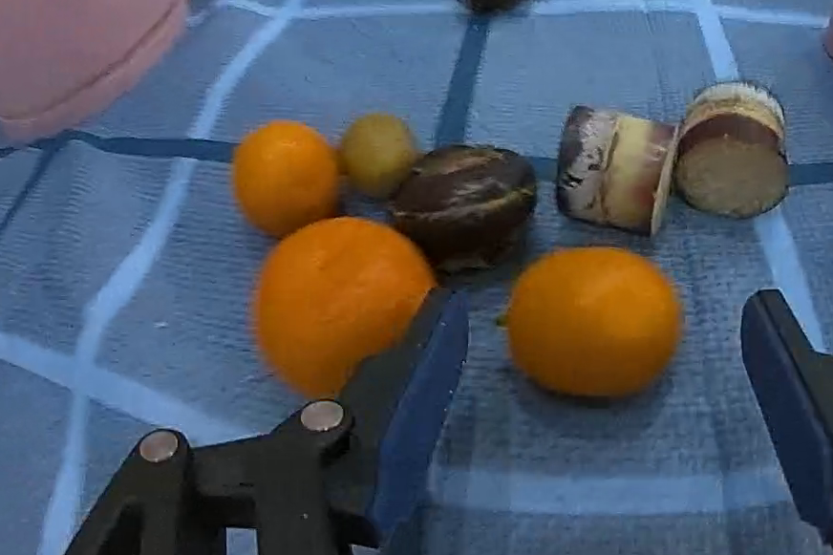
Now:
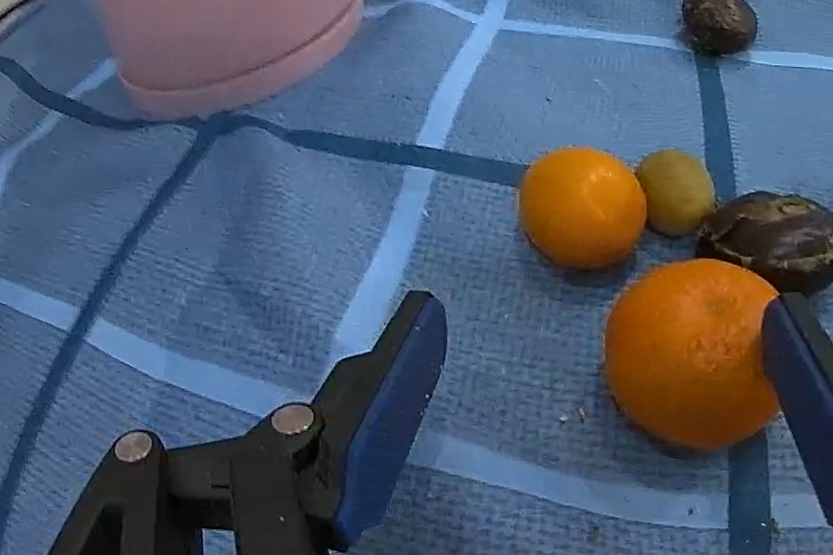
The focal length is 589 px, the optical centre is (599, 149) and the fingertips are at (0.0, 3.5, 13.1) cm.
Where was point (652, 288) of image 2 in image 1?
[283, 247]
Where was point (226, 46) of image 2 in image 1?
[61, 71]
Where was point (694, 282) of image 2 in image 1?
[320, 241]
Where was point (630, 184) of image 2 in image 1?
[318, 151]
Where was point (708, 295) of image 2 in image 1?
[327, 253]
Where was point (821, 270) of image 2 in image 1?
[489, 220]
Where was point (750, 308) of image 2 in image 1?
[366, 262]
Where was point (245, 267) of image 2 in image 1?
[52, 259]
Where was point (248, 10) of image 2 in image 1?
[70, 38]
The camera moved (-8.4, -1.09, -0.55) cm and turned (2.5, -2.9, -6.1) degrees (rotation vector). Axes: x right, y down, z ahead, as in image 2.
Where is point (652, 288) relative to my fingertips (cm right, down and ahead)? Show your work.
In image 1: (283, 247)
Lens distortion: too large to triangulate
Depth ≈ 13.4 cm
Right of the camera = (x − centre x) × depth / focal length = (652 − 599) × 13.4 / 589 = 1.2 cm
Down from the camera = (y − centre y) × depth / focal length = (288 − 149) × 13.4 / 589 = 3.2 cm
Offset = (right, down, depth) − fingertips = (1.2, 3.2, 13.4) − (0.0, 3.5, 13.1) = (1.2, -0.3, 0.3) cm
Between the fingers? yes
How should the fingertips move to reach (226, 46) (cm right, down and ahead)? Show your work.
In image 1: (61, 71)
Lens distortion: too large to triangulate
Depth ≈ 20.3 cm
Right of the camera ≈ -15.2 cm
Down from the camera ≈ -4.2 cm
Offset = (right, down, depth) − fingertips = (-15.2, -4.2, 20.3) − (0.0, 3.5, 13.1) = (-15.2, -7.7, 7.2) cm
Between the fingers? no
